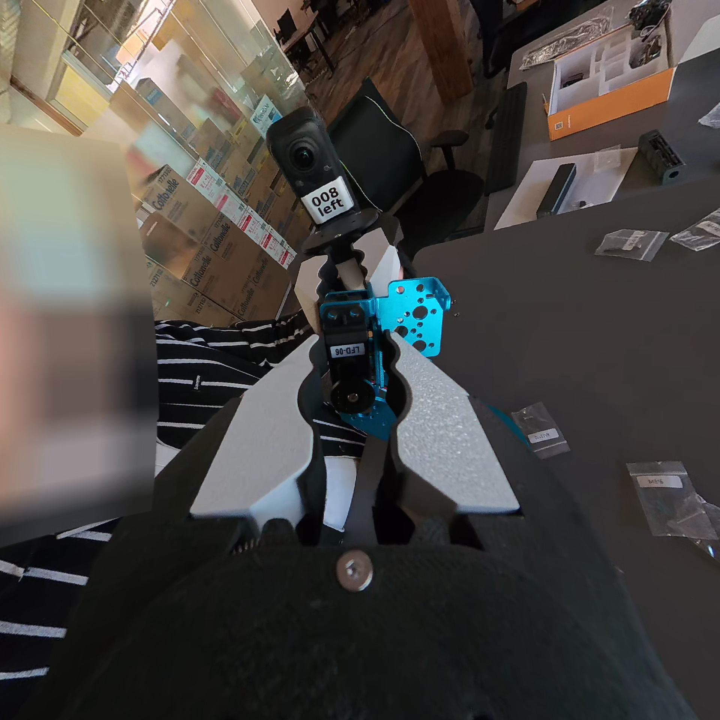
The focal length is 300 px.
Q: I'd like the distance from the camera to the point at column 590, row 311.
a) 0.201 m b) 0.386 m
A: b
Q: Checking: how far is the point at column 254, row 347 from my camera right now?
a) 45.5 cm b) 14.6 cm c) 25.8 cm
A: a
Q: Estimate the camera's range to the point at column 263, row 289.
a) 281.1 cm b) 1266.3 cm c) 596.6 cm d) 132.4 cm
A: a
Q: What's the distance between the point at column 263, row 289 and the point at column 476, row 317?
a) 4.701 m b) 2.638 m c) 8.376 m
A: b
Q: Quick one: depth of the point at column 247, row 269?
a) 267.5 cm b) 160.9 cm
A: a
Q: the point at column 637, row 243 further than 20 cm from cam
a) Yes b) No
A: a
